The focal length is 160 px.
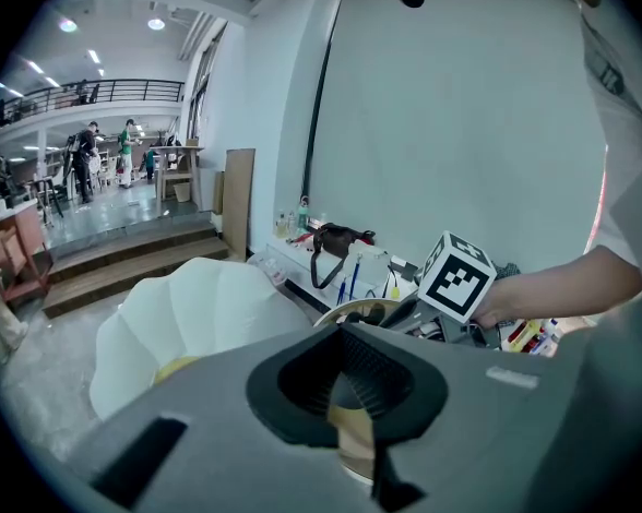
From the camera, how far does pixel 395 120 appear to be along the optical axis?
0.658 m

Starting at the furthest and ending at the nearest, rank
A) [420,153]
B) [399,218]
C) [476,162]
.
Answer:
[399,218], [420,153], [476,162]

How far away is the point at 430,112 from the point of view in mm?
531

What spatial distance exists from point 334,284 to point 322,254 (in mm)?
215

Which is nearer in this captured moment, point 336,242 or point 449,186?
point 449,186

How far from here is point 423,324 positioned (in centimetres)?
18.3

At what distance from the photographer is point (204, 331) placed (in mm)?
574

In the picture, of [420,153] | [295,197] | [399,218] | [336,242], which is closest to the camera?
[420,153]

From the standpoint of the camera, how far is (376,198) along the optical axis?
2.912 ft

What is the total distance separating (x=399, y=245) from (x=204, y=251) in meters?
1.636

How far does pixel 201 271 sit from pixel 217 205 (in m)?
1.487

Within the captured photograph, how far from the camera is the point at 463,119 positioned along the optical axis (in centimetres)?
44.6

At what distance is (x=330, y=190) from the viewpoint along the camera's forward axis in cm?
108.6

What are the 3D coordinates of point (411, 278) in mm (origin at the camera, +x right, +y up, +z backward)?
(524, -138, -884)

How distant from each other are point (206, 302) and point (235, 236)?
1167mm

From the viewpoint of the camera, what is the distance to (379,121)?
2.349ft

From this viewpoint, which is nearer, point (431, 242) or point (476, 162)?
point (476, 162)

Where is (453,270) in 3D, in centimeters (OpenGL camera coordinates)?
(13.5, -1.6, -14.0)

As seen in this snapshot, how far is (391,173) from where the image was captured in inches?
30.78

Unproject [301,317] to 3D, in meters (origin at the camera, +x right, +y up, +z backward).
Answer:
(-0.070, -0.220, -0.584)

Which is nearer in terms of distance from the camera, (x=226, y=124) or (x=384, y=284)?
(x=384, y=284)

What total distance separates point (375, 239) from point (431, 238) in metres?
0.333

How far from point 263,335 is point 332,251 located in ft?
2.181
